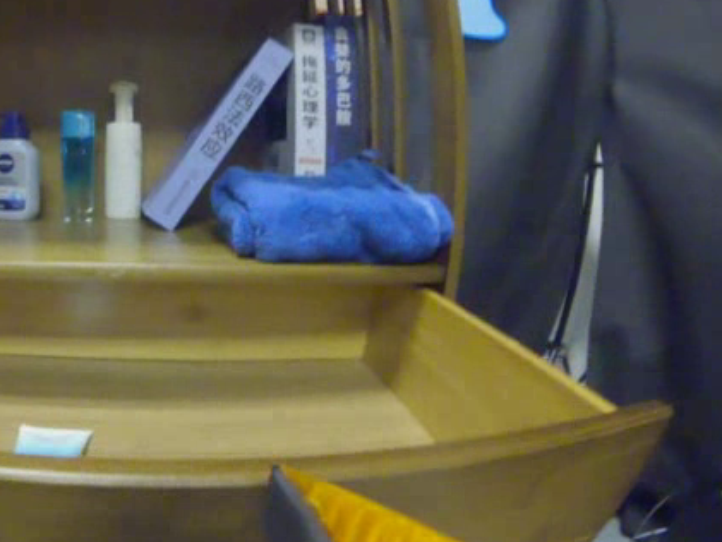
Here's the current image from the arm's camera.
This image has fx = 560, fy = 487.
Check whether the distance from the camera to the surface at column 227, row 81 exceeds 2000 mm. True or false?
Answer: False
For the log: distance between the folded blue towel at column 330, row 213 and the lotion bottle at column 12, row 172 (millimetres)? Number only.
Answer: 379
Judge whether the surface at column 393, row 350 lies more than 800 mm away from the camera. True or false?
Answer: False
please estimate depth for the lotion bottle at column 12, row 172
Use millimetres. Number only.
Answer: 521
Between the surface at column 227, row 81 and the surface at column 559, row 42, what's the distance (millimetres)? Number only.
Answer: 677
Could you work out the distance between the surface at column 189, row 541 and the surface at column 256, row 325 (millimetres)? Number only.
Answer: 357
Guess how far the folded blue towel at column 330, row 213 is from the lens. Use millimetres. Number only.
Answer: 408
